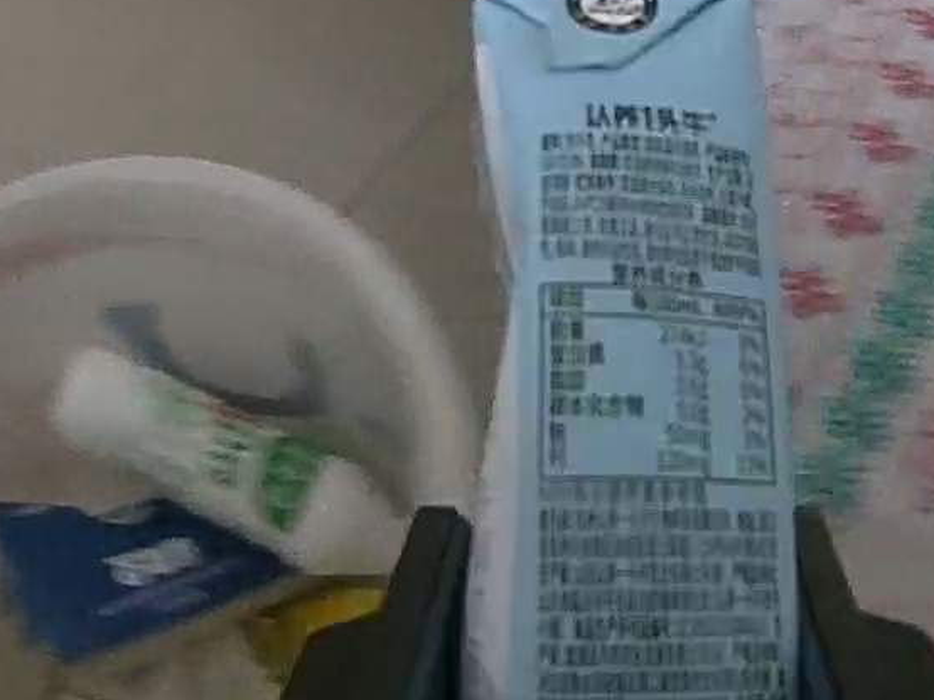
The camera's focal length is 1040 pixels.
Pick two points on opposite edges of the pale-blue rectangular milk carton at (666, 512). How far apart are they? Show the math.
Real size ≈ 3.0 cm
Opposite edges: (480, 510), (792, 514)
Size in the image = √((792 - 480)² + (514 - 510)²) = 312 px
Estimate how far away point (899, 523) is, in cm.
22.1
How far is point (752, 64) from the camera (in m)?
0.117
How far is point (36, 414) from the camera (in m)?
0.283
